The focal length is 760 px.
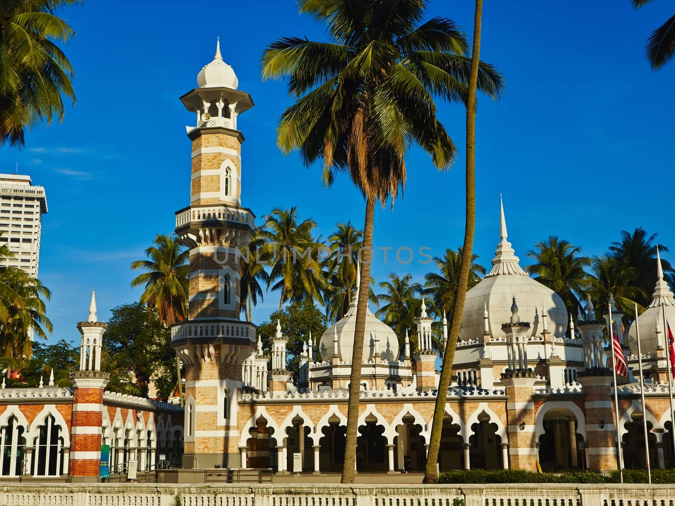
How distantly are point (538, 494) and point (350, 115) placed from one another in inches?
580

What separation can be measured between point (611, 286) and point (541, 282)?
288 inches

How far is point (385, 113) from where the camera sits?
2662 cm

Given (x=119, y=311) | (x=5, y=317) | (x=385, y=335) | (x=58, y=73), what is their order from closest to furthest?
1. (x=58, y=73)
2. (x=5, y=317)
3. (x=385, y=335)
4. (x=119, y=311)

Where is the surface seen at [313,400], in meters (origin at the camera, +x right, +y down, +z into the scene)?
(-1.24, 7.70, 39.58)

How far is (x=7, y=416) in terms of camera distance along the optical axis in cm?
3474

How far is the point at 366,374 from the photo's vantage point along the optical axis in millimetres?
52212

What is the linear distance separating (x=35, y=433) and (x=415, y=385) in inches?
907

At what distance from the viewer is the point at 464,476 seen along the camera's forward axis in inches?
1061

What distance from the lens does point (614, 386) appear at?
3494 cm

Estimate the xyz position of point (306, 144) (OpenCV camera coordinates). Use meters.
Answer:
(-1.18, -4.07, 28.51)

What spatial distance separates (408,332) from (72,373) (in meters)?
43.1

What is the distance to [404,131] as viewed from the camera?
88.9 ft

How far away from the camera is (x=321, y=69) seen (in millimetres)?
28603

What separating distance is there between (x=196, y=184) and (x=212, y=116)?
3.72m

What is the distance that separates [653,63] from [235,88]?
20669 millimetres

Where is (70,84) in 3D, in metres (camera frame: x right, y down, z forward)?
(-10.71, -6.77, 30.20)

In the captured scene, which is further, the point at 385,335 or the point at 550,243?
the point at 550,243

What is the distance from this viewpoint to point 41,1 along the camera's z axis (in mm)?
30218

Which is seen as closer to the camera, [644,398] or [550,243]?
[644,398]

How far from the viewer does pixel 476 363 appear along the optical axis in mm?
50994

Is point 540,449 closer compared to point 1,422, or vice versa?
point 1,422

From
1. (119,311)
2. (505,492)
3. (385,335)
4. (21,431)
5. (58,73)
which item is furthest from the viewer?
(119,311)
